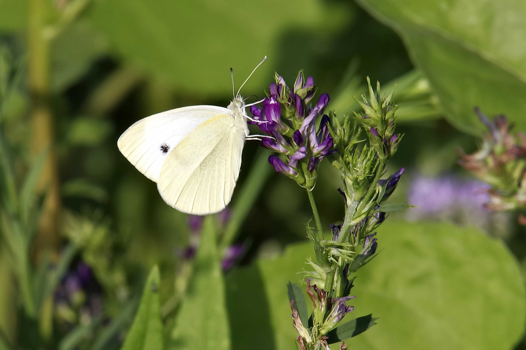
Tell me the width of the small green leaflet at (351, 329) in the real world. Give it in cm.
0.4 cm
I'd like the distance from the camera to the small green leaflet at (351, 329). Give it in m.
0.183 m
